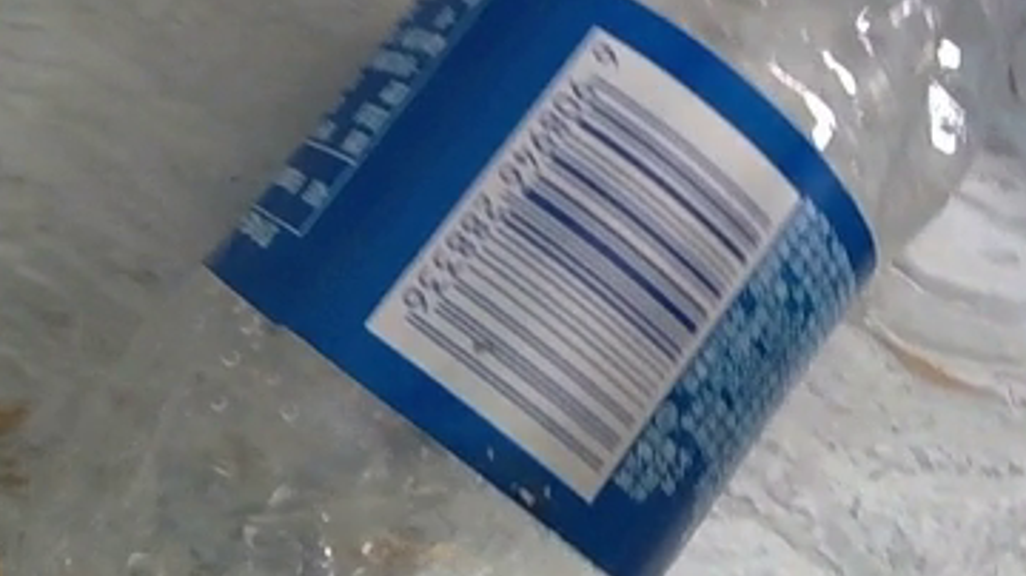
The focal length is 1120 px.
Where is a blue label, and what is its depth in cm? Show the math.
Location: (551, 232)
Edges: (425, 432), (710, 54)
Size in pixels = √((710 − 425)² + (432 − 54)²) = 473 px
Actual size ≈ 4.1 cm
Depth = focal length × actual size ÷ size in pixels = 1120 × 4.1 ÷ 473 = 9.7 cm
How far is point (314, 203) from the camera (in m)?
0.099
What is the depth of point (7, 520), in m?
0.126
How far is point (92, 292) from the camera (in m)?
0.132
